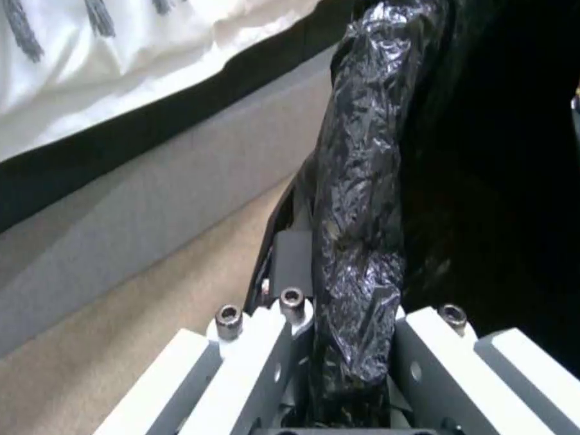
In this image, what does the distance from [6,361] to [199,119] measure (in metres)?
0.375

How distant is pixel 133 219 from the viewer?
490mm

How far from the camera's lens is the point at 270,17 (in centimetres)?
48.4

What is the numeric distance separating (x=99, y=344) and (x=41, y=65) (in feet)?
1.070

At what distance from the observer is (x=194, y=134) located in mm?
504

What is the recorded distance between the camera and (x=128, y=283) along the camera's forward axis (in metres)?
0.534

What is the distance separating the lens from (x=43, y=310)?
1.482 feet

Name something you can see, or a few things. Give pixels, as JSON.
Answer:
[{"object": "black plastic liner", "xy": [360, 243]}]

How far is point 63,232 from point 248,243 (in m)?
0.300

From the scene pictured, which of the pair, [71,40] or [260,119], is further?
[260,119]

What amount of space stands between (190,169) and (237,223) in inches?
6.05

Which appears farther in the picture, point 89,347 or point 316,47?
point 316,47

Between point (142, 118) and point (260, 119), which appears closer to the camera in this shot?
point (142, 118)

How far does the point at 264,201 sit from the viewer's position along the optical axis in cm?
70.1

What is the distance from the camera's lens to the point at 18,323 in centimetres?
43.5

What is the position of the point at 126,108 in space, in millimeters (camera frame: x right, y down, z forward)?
(-181, -91, 348)

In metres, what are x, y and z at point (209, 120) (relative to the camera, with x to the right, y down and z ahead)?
(-0.133, -0.121, 0.520)

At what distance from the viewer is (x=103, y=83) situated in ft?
1.040
